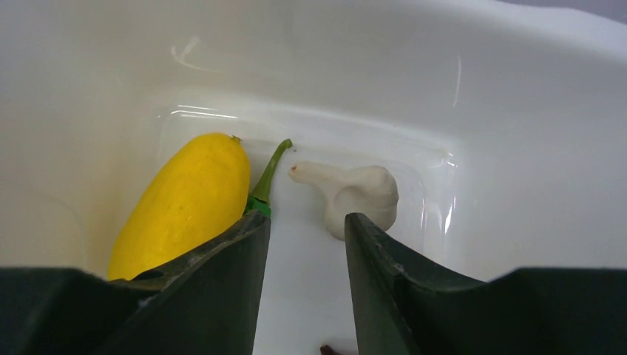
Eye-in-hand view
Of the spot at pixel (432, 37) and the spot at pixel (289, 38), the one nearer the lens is the spot at pixel (432, 37).
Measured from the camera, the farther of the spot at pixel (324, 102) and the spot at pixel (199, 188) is the spot at pixel (324, 102).
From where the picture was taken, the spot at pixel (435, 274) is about 7.3 centimetres away.
